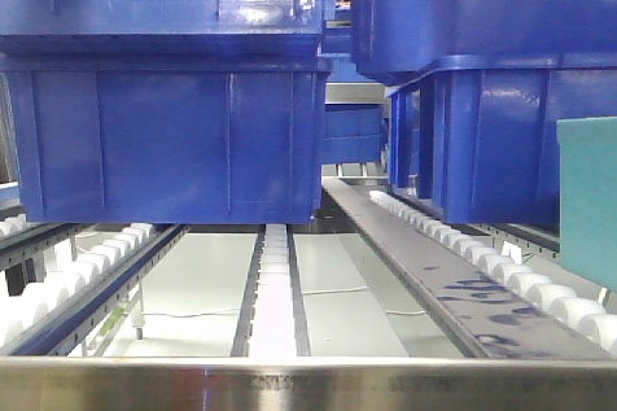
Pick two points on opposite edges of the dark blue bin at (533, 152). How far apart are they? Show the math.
Actual size ≈ 16.8 cm
Edge pixels: (533, 57), (533, 223)
Apparent size = 223 − 57 = 166 px
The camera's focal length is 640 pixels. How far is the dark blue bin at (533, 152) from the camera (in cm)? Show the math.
Depth = focal length × actual size / apparent size = 640 × 16.8 / 166 = 64.8 cm
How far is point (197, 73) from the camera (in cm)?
64.3
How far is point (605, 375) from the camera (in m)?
0.20
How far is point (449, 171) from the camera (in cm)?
67.8
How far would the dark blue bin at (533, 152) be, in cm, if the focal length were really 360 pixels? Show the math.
Depth = focal length × actual size / apparent size = 360 × 16.8 / 166 = 36.4 cm
